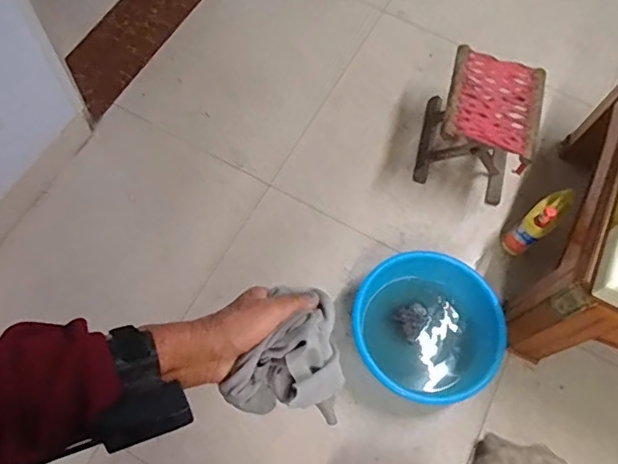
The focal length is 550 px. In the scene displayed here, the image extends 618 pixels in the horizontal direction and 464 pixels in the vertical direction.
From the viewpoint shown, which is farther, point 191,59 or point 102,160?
point 191,59

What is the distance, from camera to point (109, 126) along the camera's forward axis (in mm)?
1718

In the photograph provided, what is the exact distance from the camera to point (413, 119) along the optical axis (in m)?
1.863

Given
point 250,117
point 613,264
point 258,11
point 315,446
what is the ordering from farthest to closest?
point 258,11, point 250,117, point 315,446, point 613,264

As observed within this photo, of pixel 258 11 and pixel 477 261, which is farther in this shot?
pixel 258 11

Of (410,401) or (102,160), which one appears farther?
(102,160)

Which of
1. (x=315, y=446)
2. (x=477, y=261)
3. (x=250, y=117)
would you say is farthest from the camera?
(x=250, y=117)

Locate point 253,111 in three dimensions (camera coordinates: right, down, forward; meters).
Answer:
(-0.188, -0.404, 1.848)

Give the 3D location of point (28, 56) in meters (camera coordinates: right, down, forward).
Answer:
(-0.698, -0.436, 1.355)

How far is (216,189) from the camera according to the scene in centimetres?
166.0

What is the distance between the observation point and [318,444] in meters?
1.374

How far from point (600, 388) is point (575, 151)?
28.50 inches

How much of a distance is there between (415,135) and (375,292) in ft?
2.028

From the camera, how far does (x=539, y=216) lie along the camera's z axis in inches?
57.14

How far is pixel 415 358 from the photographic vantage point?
1.493m

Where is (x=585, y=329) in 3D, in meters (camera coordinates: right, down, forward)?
(0.621, 0.219, 1.242)

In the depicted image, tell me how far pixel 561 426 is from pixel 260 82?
4.680 feet

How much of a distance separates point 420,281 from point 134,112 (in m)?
1.031

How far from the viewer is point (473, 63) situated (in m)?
1.613

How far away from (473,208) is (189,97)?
98.5cm

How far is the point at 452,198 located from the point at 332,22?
32.66 inches

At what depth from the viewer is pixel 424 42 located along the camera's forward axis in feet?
6.536

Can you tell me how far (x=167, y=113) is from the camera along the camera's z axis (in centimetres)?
176.9
